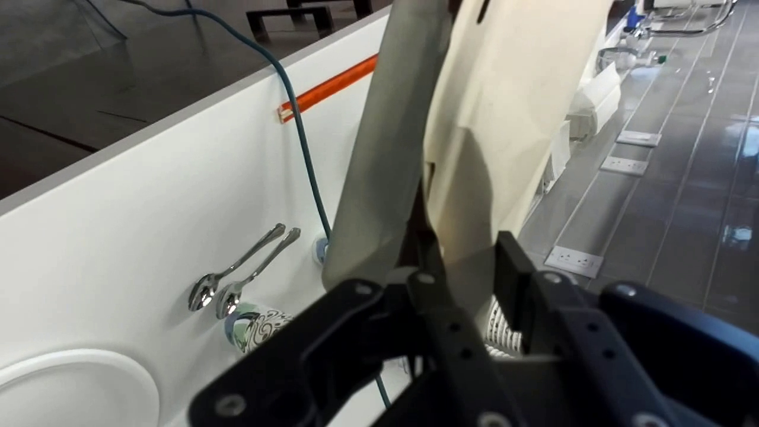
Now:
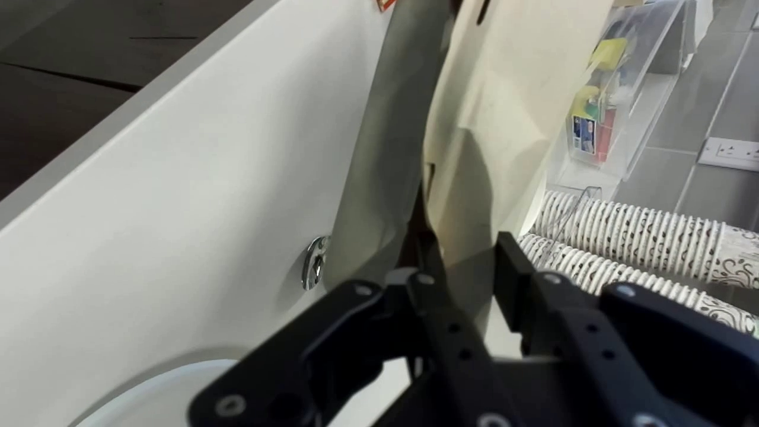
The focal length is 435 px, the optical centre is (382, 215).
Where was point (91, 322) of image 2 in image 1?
[20, 302]
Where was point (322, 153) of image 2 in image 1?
[221, 211]
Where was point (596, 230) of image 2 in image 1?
hidden
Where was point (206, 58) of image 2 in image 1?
[145, 139]
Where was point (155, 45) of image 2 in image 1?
[114, 121]
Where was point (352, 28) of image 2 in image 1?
[257, 131]
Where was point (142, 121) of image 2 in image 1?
[92, 172]
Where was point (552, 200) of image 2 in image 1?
hidden
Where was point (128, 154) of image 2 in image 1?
[77, 192]
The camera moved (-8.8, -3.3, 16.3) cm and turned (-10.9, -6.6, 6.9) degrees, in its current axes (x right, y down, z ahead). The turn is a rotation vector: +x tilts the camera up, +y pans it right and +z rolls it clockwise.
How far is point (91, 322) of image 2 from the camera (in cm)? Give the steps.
Match in image 1: (20, 302)
Lens distortion: small
Corrected for the turn = (20, 302) rotated by (10.9, 6.6, -6.9) degrees = (112, 250)
Shift in y = 250 − 322 = -72 px
Pixels from centre = 250 − 215 = 35 px
Depth = (focal length × move down − pixels from centre × move ahead) / shift = (435 × (-3.3) − 35 × 16.3) / (-72) = (-1435.5 − 570.5) / (-72) = -2006 / (-72) = 27.9 cm
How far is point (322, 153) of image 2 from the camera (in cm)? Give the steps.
Match in image 1: (221, 211)
Lens distortion: small
Corrected for the turn = (221, 211) rotated by (10.9, 6.6, -6.9) degrees = (270, 145)
Shift in x = 270 − 322 = -52 px
Pixels from centre = 270 − 382 = -112 px
Depth = (focal length × move right − pixels from centre × move ahead) / shift = (435 × (-8.8) − (-112) × 16.3) / (-52) = (-3828 − (-1825.6)) / (-52) = -2002.4 / (-52) = 38.5 cm
